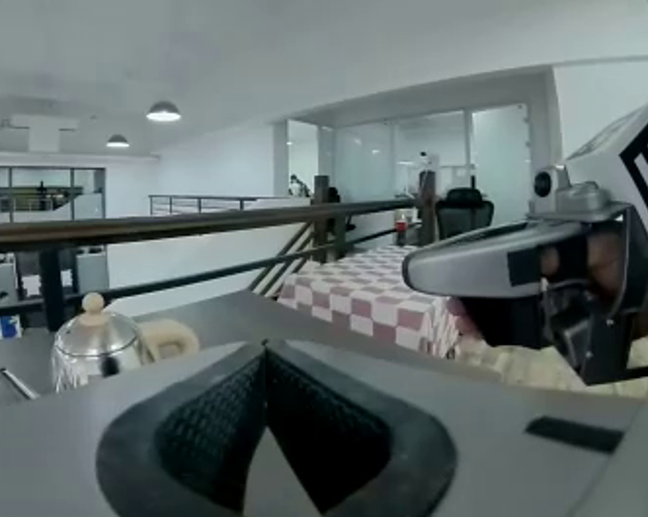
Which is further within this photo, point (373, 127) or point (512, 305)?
point (373, 127)

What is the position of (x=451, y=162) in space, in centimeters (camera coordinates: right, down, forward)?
(208.6, -143.6, 450.2)

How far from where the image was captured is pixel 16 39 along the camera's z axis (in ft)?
6.26

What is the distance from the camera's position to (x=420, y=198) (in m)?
2.86

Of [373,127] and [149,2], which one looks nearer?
[149,2]

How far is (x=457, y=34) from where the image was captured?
7.633 ft

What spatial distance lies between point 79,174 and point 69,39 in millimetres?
3355

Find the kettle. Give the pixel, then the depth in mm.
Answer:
[96,348], 262 mm

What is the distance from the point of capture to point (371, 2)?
2595 millimetres

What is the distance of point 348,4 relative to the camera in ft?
8.91

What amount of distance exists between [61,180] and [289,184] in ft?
16.60

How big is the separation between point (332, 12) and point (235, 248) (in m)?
3.10

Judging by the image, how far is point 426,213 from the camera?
2846mm

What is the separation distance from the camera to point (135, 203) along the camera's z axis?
5839mm

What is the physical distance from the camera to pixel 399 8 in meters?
2.49

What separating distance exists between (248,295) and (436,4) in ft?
10.83

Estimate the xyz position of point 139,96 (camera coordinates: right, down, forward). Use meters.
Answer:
(-3.650, -3.183, 4.508)

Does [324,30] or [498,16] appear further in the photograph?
[324,30]
